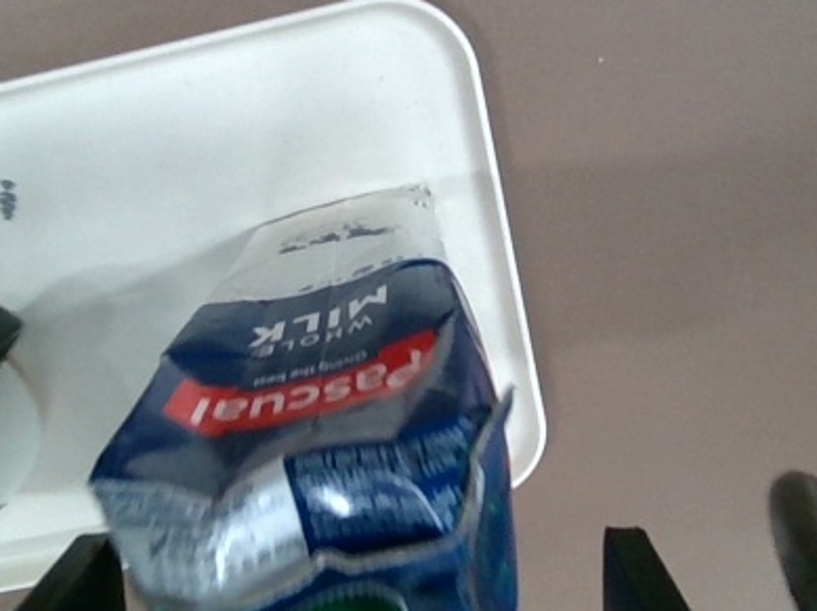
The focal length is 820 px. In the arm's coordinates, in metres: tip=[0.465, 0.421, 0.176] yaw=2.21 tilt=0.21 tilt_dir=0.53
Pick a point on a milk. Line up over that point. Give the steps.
Milk: at (330, 452)
Spot straight below the gripper: (362, 542)
Error right in the image ~ -0.003 m
Error up in the image ~ 0.036 m
Image right, in the arm's axes = (cos(yaw), sin(yaw)) = (cos(2.21), sin(2.21)) = (-0.597, 0.803)
Image up, in the arm's axes = (-sin(yaw), cos(yaw)) = (-0.803, -0.597)
Move = error right * image right + error up * image up = -0.003 * (-0.597, 0.803) + 0.036 * (-0.803, -0.597) = (-0.027, -0.024) m
Target = tip + move = (0.465, 0.421) + (-0.027, -0.024) = (0.438, 0.397) m
Length of the move = sqrt((-0.027)**2 + (-0.024)**2) = 0.036 m
Already lined up (within 0.02 m)? 0.036 >= 0.02, so no
